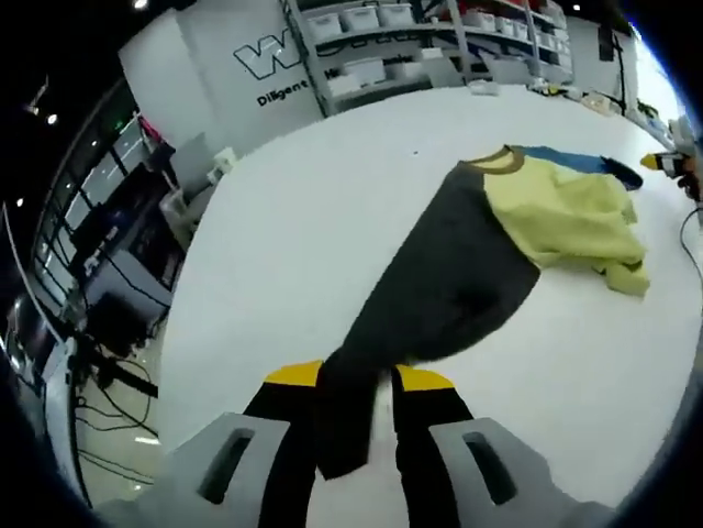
Input: which is nearer, point [330, 259] or point [219, 102]
Output: point [330, 259]
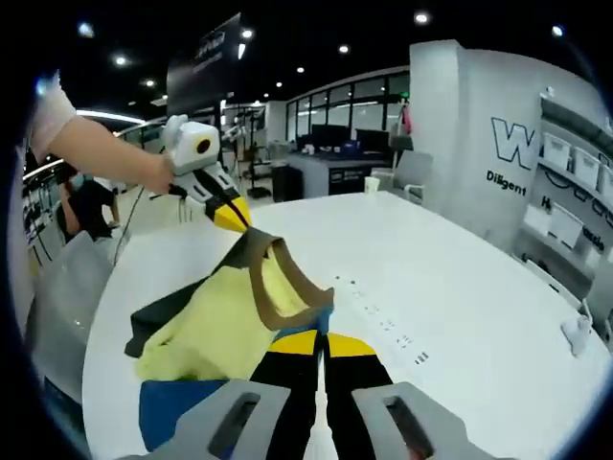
Input: which is nearer, point [166, 279] or point [427, 157]
Output: point [166, 279]
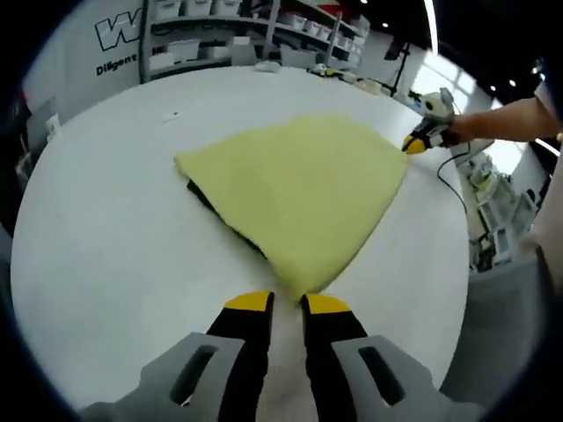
Input: which is nearer, point [227, 232] or point [183, 325]
Output: point [183, 325]
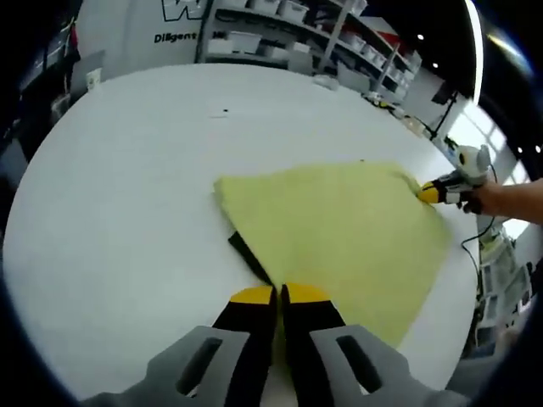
Input: which is nearer, point [232, 238] or point [247, 186]
Output: point [232, 238]
